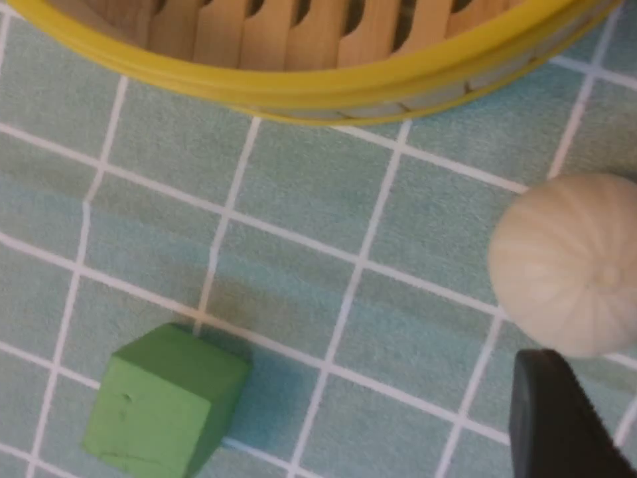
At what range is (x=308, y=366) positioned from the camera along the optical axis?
8.31 inches

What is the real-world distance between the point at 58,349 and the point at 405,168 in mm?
147

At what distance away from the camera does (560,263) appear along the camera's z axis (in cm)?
14.9

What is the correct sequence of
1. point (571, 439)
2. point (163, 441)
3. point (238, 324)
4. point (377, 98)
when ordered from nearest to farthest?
point (571, 439) < point (377, 98) < point (163, 441) < point (238, 324)

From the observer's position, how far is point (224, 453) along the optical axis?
0.223m

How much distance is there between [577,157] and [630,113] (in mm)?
19

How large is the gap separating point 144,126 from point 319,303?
0.087m

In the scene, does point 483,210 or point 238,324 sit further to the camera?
point 238,324

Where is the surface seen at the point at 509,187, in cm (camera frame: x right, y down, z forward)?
(6.1, -1.6, 18.7)

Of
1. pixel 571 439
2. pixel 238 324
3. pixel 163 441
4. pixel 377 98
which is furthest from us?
pixel 238 324

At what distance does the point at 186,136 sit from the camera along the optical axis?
213mm

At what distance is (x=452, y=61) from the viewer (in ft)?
0.408

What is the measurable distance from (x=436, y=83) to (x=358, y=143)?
0.067 m

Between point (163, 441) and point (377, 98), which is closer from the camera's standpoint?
point (377, 98)

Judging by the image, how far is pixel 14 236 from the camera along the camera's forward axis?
0.771ft

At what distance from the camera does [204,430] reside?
0.614 feet

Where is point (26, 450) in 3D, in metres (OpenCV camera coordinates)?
(-0.114, 0.083, 0.245)

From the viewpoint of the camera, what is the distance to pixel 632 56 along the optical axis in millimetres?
175

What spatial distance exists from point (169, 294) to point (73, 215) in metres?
0.045

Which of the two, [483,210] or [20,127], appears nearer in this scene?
[483,210]

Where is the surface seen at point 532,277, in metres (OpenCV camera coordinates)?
(0.056, 0.010, 0.155)

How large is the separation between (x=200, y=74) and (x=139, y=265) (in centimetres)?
10.4

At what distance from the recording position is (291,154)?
204 millimetres
